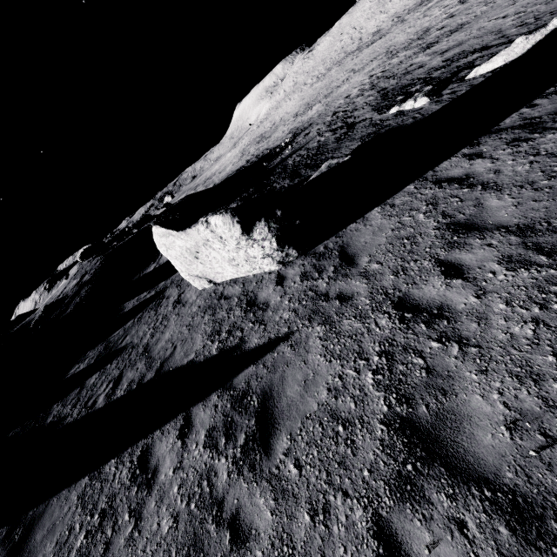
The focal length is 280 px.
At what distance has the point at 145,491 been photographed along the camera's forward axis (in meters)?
4.95

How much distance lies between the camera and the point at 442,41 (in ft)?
65.7

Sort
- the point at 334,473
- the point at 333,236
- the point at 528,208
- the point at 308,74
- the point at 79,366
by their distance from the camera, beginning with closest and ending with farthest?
the point at 334,473 → the point at 528,208 → the point at 333,236 → the point at 79,366 → the point at 308,74

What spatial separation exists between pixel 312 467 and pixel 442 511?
60.9 inches

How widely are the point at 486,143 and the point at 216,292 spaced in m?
8.74

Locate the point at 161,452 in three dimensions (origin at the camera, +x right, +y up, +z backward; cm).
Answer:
(-228, -338, -543)

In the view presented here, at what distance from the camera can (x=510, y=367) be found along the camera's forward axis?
11.1 feet

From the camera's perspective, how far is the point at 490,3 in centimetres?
1917

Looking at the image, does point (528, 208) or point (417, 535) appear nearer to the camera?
point (417, 535)

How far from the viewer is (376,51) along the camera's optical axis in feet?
118

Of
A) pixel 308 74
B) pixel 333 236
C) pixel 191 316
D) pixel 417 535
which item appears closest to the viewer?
pixel 417 535

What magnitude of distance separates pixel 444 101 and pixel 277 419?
1333cm

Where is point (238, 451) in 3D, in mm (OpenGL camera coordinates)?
(-644, -2811, -4531)

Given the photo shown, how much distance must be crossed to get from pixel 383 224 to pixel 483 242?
2.42 metres

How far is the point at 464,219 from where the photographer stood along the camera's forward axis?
5590 millimetres

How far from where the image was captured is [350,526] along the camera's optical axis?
10.2 ft

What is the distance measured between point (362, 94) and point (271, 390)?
87.4 feet

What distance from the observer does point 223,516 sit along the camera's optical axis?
392 cm

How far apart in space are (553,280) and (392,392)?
8.83 feet

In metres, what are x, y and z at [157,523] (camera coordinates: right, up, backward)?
(-1.91, -3.86, -4.39)

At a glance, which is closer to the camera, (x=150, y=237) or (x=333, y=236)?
(x=333, y=236)

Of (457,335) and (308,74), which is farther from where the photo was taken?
(308,74)

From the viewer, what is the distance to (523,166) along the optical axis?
19.0 ft
